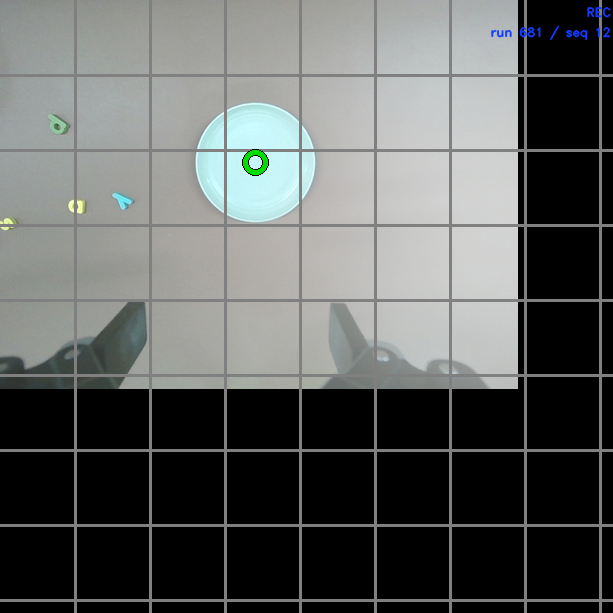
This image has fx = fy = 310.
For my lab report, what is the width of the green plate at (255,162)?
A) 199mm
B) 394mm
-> A
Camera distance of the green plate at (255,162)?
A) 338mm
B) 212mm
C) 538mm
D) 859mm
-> C
